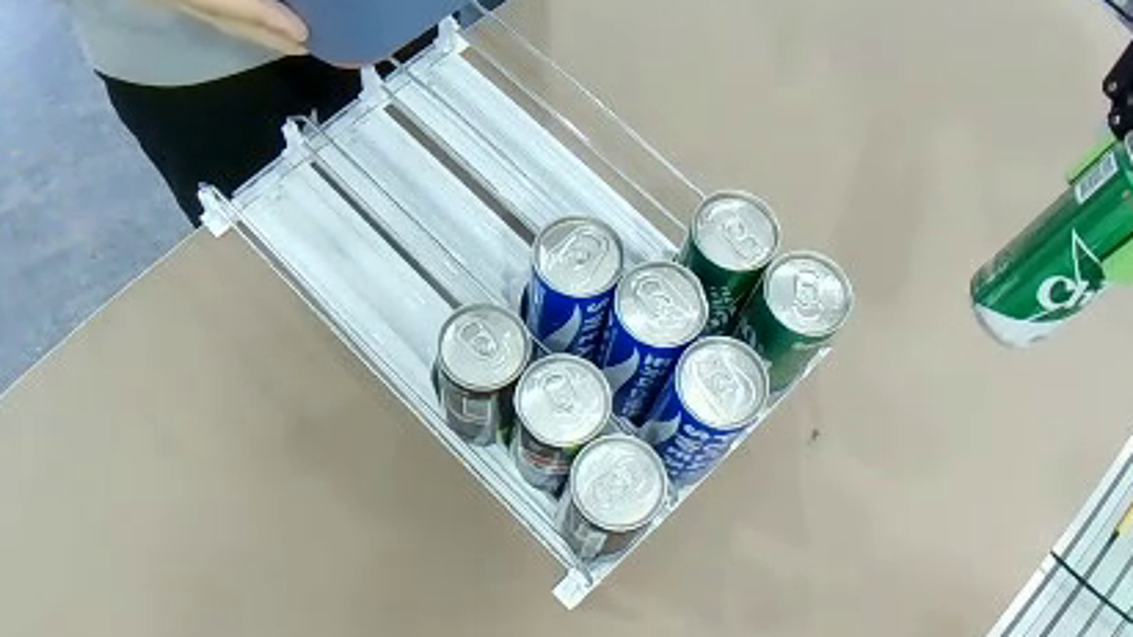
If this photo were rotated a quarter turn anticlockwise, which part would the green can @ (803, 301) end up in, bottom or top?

top

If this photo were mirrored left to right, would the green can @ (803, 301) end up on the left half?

yes

